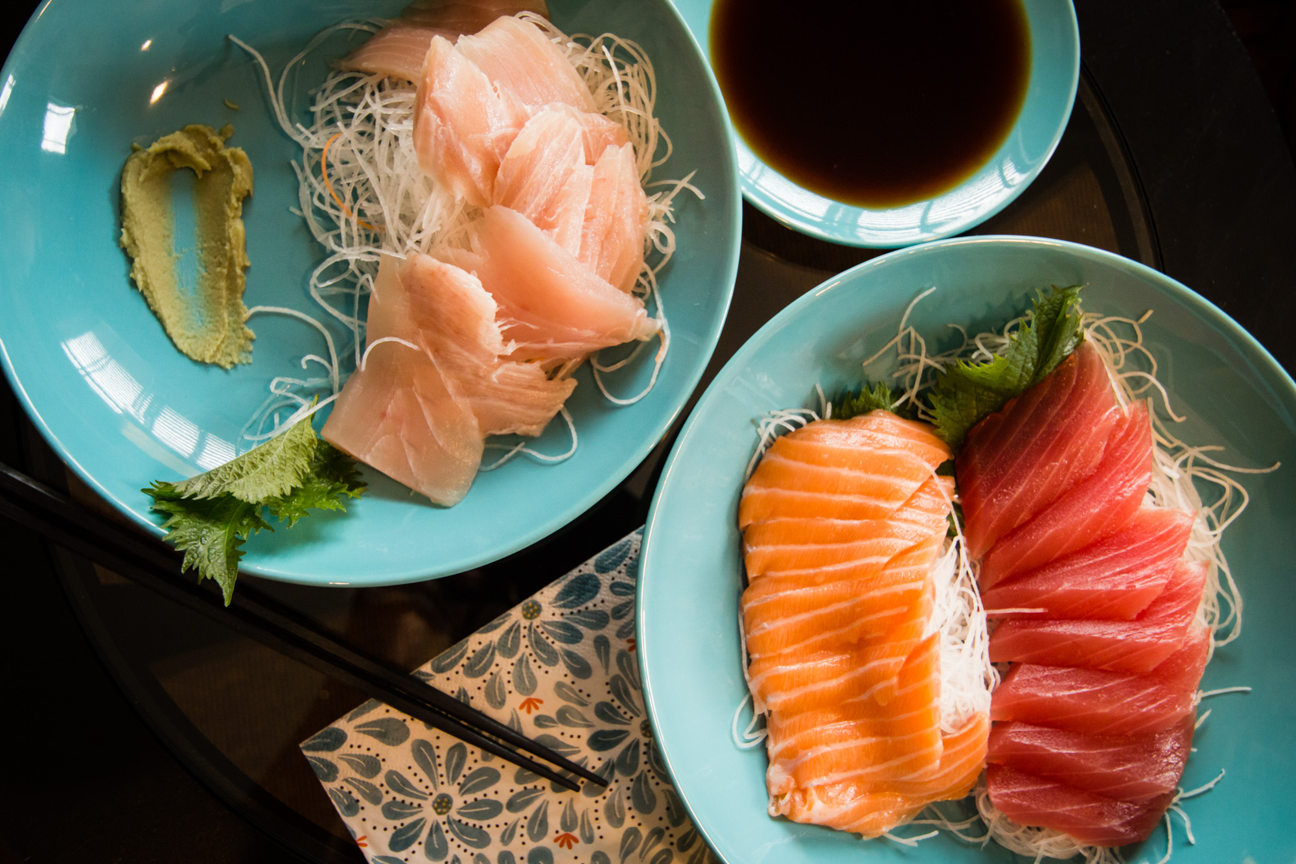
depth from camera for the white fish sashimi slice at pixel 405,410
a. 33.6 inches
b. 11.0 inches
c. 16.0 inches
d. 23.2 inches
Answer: b
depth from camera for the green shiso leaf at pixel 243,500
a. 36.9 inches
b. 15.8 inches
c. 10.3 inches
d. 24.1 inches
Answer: c
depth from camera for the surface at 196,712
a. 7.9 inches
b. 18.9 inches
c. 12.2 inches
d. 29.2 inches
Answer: c
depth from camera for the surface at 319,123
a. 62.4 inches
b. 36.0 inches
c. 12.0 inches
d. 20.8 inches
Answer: c
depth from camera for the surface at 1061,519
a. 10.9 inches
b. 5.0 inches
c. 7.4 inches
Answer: a
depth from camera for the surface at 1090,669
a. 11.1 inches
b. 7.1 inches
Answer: a
